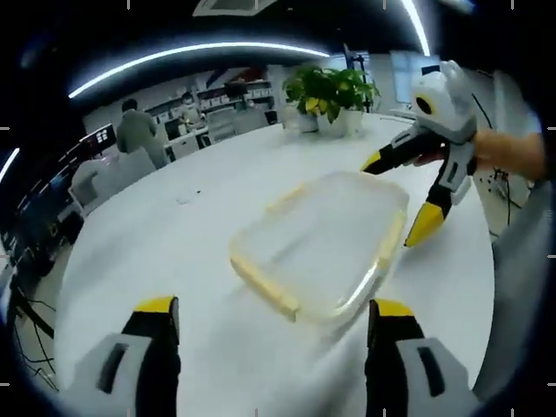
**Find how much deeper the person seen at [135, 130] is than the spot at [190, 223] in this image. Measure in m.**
I'd say 1.17 meters.

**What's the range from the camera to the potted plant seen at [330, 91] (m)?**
Its depth is about 0.54 meters.

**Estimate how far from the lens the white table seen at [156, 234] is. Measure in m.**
The depth is 0.30 meters.

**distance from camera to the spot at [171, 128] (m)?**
3.74 meters, roughly.

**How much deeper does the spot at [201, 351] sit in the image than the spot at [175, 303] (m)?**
Around 0.04 meters, I think.

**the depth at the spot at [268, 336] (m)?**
0.13 meters or so.

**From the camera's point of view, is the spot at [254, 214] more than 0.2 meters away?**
yes

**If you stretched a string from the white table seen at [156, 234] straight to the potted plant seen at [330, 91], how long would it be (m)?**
About 0.69 meters, straight-line.

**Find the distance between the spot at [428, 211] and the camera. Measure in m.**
Roughly 0.12 meters.

